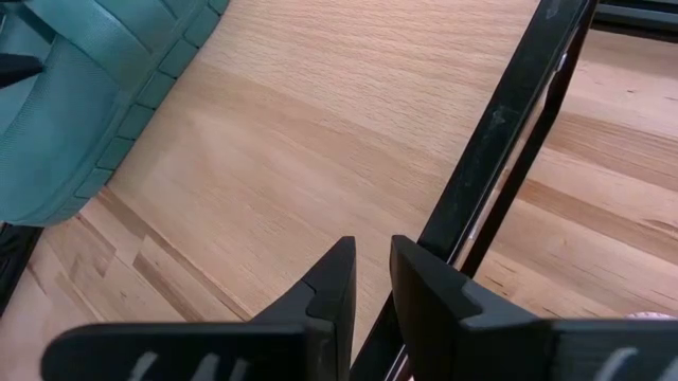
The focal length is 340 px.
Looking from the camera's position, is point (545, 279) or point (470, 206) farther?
point (545, 279)

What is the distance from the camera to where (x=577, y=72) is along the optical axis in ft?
0.865

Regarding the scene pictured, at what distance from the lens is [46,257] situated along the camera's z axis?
525mm

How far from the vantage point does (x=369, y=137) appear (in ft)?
0.537

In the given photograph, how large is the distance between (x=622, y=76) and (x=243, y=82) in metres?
0.268

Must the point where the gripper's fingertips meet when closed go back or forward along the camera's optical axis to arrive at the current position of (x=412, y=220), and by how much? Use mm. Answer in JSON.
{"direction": "forward", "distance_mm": 37}

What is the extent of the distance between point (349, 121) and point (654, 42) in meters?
0.241

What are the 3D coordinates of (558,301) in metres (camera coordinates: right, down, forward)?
(0.152, 0.078, 0.244)

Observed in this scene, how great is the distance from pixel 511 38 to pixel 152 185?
0.221 meters

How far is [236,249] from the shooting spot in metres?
0.183

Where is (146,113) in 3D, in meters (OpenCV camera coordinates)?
(-0.133, -0.052, 0.231)

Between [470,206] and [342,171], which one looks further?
[342,171]

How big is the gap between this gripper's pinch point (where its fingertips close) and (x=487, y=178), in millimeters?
40

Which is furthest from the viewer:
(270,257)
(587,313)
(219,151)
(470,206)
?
(587,313)

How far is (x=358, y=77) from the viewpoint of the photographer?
0.174 metres

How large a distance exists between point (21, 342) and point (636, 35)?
0.813 m

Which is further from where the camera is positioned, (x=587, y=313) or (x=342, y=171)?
(x=587, y=313)

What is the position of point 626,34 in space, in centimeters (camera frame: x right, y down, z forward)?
(20.6, -11.5, 25.0)

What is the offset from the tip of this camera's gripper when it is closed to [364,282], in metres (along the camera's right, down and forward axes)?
(-0.002, 0.020, 0.038)

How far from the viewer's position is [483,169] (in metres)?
0.106

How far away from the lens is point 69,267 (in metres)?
0.496

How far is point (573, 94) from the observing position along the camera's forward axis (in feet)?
0.861

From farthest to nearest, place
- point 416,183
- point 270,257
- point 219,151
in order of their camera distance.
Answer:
point 219,151 > point 270,257 > point 416,183

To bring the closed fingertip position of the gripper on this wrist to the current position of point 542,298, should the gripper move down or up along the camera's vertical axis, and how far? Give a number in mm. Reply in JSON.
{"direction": "down", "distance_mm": 60}

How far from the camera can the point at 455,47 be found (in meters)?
0.155

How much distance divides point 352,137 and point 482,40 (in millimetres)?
71

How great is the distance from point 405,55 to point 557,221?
7.03 inches
